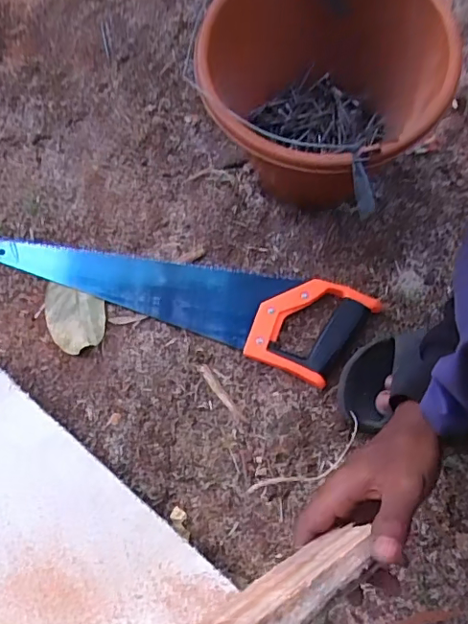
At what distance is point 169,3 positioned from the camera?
2.600ft

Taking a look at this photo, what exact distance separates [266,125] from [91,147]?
22.8 cm

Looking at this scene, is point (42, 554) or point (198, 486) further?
point (198, 486)

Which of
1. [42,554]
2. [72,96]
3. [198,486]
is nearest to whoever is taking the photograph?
[42,554]

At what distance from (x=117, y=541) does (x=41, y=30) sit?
0.690m

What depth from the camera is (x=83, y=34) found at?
2.544 feet

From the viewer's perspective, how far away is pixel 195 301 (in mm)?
633

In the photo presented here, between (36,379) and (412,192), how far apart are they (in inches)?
20.13

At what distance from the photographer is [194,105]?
73.4 centimetres

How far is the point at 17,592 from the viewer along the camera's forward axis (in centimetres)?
51.1

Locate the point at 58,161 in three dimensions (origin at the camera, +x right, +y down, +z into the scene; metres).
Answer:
(-0.226, -0.192, 0.713)

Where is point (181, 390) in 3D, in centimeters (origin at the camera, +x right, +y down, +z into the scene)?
(-6.0, 9.2, 61.3)

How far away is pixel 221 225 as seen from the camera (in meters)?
0.671

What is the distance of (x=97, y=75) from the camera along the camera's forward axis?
754mm

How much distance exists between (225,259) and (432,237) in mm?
253

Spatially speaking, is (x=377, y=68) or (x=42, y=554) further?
(x=377, y=68)

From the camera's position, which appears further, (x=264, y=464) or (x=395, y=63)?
(x=395, y=63)

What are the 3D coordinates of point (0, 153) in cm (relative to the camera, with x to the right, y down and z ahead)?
(-30.5, -20.5, 72.3)

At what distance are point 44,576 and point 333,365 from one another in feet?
1.236

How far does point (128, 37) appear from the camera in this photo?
30.57 inches

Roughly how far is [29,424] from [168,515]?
178mm

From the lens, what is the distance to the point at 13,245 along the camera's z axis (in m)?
0.668

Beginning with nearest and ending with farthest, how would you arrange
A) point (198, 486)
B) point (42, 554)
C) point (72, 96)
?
1. point (42, 554)
2. point (198, 486)
3. point (72, 96)
